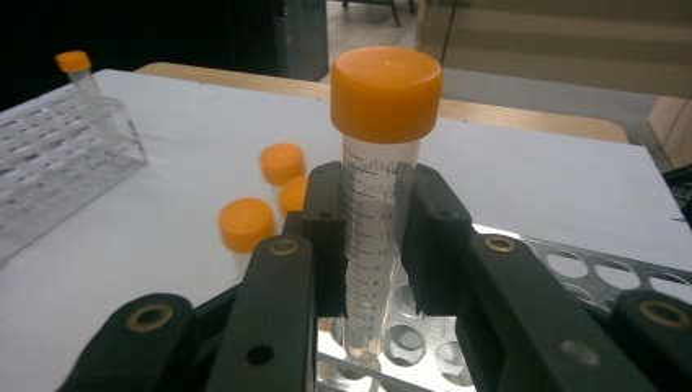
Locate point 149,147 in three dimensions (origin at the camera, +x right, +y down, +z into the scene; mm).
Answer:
(-228, -56, 411)

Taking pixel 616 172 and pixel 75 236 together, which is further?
pixel 616 172

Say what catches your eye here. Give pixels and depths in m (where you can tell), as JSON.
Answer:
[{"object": "orange cap", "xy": [385, 97], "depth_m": 0.064}, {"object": "metal rack", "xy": [589, 270]}]

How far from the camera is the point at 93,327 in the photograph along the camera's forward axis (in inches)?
9.38

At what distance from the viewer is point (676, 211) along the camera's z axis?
1.043ft

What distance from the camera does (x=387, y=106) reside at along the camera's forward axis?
6.5 cm

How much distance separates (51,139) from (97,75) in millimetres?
367

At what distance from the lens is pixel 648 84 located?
128.9cm

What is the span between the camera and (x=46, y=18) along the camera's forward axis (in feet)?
3.08

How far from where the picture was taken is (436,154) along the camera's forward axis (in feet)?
1.29

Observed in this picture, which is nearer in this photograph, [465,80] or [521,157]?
[521,157]

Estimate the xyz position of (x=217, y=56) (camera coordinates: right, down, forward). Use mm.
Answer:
(-526, -575, 1457)

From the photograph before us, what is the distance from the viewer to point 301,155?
166 mm

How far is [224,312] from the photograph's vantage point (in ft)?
0.23

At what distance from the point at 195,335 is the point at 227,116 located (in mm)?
446

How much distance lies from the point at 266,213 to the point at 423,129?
81 mm

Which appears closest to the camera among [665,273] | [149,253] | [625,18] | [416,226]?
[416,226]

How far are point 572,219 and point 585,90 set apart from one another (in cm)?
231.2
